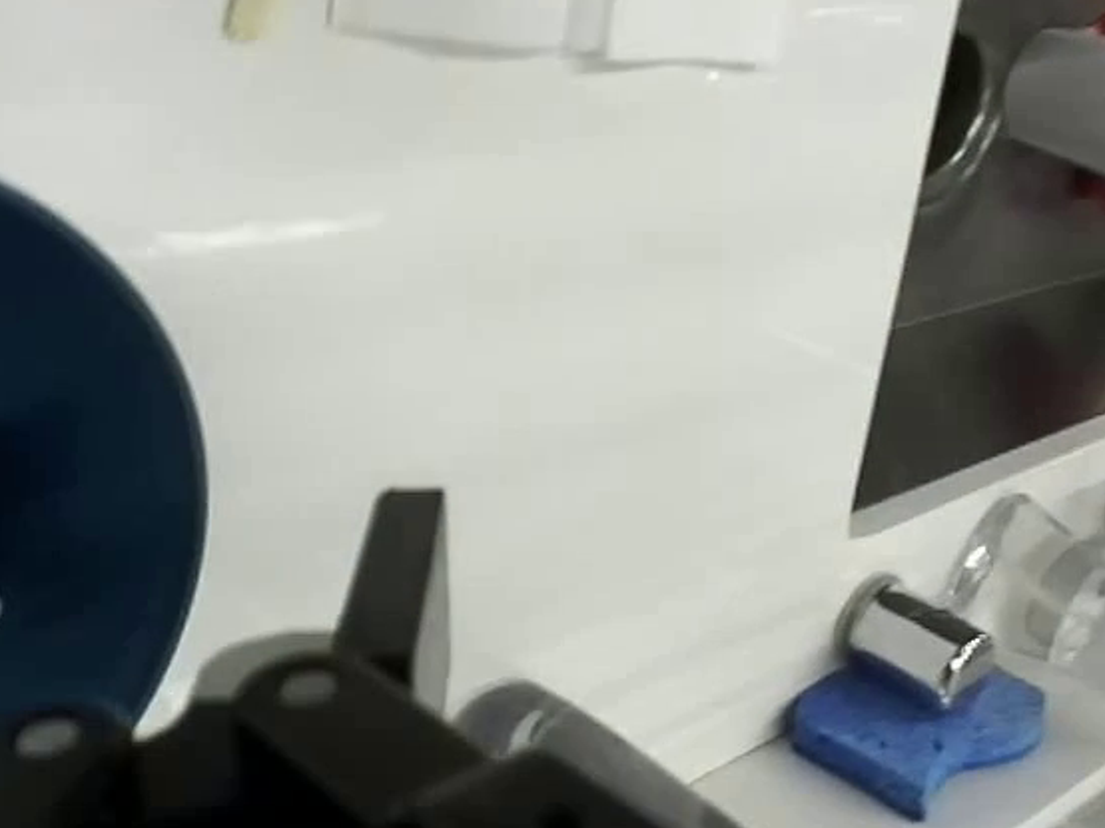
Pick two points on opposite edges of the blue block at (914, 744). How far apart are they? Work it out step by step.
Physical size ≈ 11.7 cm
Opposite edges: (789, 739), (1035, 749)
Size in the image = √((1035 − 789)² + (749 − 739)²) = 246 px
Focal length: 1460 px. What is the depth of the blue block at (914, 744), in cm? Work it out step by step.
Depth = focal length × physical size ÷ size in the image = 1460 × 11.7 ÷ 246 = 69.4 cm
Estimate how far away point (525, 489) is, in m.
0.49
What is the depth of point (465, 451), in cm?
46.3
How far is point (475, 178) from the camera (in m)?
0.42
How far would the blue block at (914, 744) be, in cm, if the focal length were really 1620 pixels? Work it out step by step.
Depth = focal length × physical size ÷ size in the image = 1620 × 11.7 ÷ 246 = 77.0 cm
